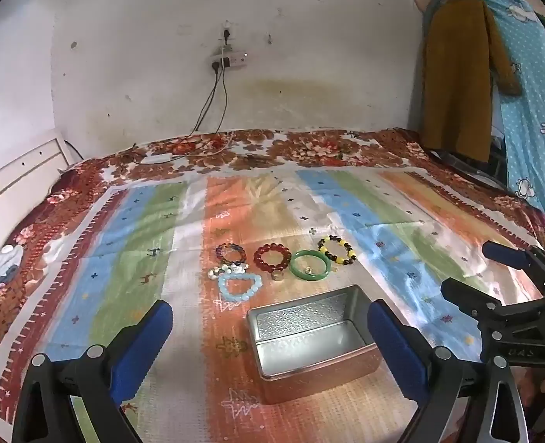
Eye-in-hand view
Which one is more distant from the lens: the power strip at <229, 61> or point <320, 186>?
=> The power strip at <229, 61>.
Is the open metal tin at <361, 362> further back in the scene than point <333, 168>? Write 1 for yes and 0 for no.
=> 0
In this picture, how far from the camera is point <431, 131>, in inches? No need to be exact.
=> 41 in.
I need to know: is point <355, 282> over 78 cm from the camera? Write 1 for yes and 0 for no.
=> 0
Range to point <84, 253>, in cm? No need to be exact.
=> 43 cm.
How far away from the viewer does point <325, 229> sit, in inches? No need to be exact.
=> 20 in.
